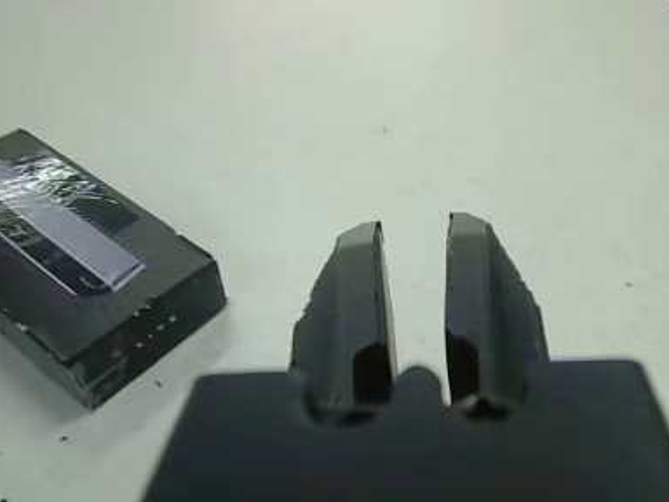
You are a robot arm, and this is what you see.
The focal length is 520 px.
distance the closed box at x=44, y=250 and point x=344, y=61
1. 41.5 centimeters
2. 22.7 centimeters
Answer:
2. 22.7 centimeters
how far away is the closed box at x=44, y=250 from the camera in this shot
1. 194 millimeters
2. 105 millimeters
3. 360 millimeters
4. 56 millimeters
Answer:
1. 194 millimeters
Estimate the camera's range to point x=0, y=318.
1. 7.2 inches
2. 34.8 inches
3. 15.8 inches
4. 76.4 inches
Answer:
1. 7.2 inches
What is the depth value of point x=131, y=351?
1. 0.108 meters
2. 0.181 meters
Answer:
2. 0.181 meters
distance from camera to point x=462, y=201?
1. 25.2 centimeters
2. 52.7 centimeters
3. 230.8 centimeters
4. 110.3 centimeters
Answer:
1. 25.2 centimeters
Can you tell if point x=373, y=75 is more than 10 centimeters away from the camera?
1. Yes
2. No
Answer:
1. Yes
